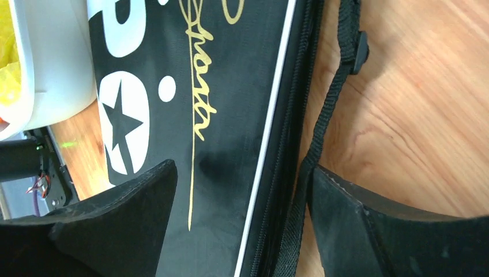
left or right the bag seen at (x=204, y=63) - left
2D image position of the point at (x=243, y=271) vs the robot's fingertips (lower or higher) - lower
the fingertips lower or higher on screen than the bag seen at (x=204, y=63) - lower
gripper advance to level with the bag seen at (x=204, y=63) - 4cm
